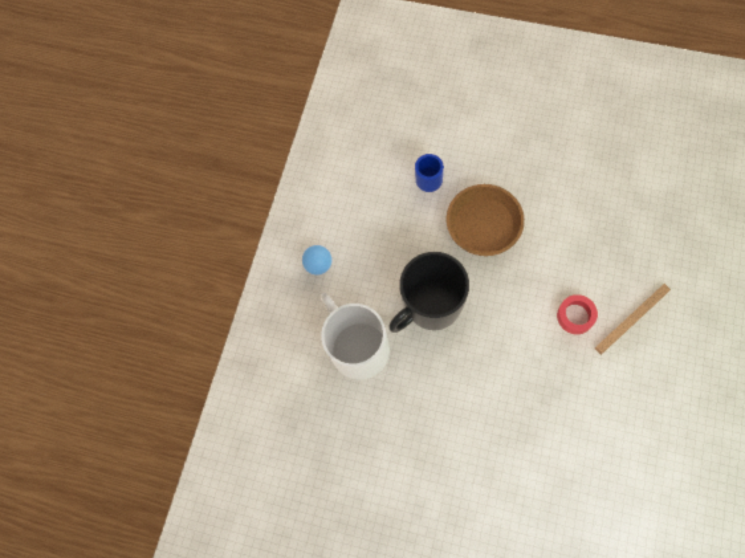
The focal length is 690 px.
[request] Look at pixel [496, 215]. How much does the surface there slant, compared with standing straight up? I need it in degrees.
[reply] 90°.
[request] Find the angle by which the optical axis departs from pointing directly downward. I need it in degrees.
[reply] 19°.
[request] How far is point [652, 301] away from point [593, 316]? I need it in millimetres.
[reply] 83 mm.
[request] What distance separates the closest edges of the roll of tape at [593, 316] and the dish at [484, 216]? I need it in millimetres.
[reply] 96 mm.
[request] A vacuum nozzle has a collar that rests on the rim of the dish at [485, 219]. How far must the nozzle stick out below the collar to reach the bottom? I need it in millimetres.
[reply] 18 mm.
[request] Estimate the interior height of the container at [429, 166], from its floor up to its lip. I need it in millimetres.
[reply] 32 mm.
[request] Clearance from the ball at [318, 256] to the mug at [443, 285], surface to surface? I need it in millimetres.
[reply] 104 mm.
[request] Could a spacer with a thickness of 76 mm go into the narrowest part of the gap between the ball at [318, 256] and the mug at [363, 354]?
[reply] No.
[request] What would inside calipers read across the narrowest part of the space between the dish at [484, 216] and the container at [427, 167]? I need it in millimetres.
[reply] 31 mm.
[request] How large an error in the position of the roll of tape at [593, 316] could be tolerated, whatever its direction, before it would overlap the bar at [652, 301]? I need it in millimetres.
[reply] 21 mm.
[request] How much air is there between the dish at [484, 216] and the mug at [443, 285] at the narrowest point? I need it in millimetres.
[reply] 38 mm.
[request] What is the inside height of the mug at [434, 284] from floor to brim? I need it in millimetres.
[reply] 76 mm.
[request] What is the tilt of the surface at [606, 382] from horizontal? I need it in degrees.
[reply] 0°.
